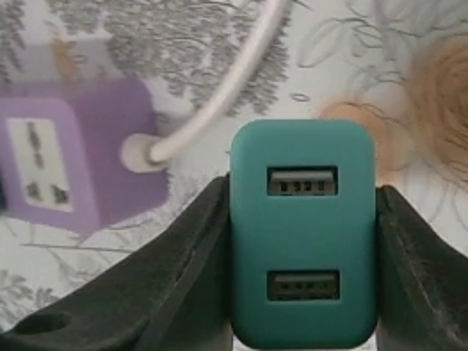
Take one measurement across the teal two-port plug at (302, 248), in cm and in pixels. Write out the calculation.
Physical span ≈ 3.8 cm
Endpoints: (301, 121), (304, 347)
Span in pixels = √((304 - 301)² + (347 - 121)²) = 226 px
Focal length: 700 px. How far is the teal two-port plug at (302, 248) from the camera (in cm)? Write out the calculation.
Distance from the camera = focal length × physical span / span in pixels = 700 × 3.8 / 226 = 11.8 cm
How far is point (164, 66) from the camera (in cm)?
24.1
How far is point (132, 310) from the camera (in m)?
0.079
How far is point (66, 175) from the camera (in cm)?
24.0
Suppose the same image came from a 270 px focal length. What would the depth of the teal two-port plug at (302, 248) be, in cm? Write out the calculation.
Distance from the camera = focal length × physical span / span in pixels = 270 × 3.8 / 226 = 4.5 cm
